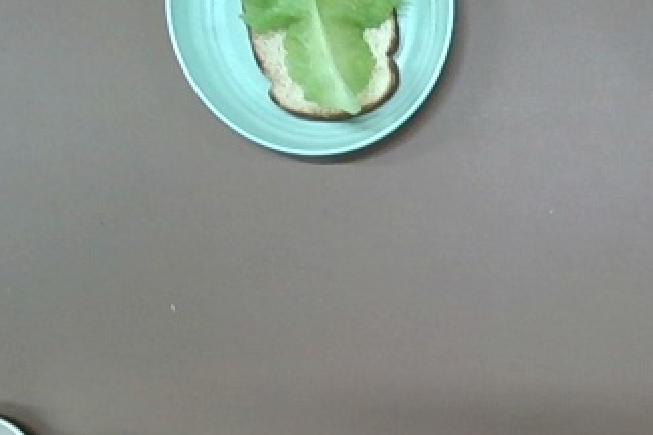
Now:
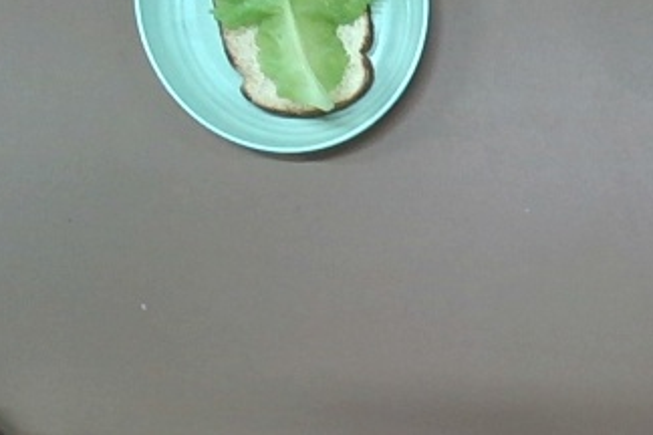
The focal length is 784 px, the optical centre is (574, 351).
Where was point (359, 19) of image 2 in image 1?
[386, 22]
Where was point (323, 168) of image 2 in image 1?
[349, 170]
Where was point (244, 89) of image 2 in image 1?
[273, 93]
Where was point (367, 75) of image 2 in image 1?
[393, 78]
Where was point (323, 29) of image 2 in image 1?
[350, 32]
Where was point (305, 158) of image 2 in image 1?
[331, 160]
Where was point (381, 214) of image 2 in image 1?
[407, 216]
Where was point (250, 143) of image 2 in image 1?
[278, 146]
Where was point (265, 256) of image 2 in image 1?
[292, 258]
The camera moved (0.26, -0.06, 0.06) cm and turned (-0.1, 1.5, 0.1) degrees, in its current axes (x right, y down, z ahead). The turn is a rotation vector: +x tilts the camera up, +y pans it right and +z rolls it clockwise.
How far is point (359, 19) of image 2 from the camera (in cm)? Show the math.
In image 1: (386, 22)
Lens distortion: small
Corrected for the turn = (386, 22) rotated by (0.1, -1.5, -0.1) degrees = (363, 19)
Parallax in x = 363 - 359 = 4 px, too small to triangulate
Depth ≈ 53.7 cm
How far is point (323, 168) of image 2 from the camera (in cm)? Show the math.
In image 1: (349, 170)
Lens distortion: small
Corrected for the turn = (349, 170) rotated by (0.1, -1.5, -0.1) degrees = (326, 168)
Parallax in x = 326 - 323 = 3 px, too small to triangulate
Depth ≈ 56.3 cm
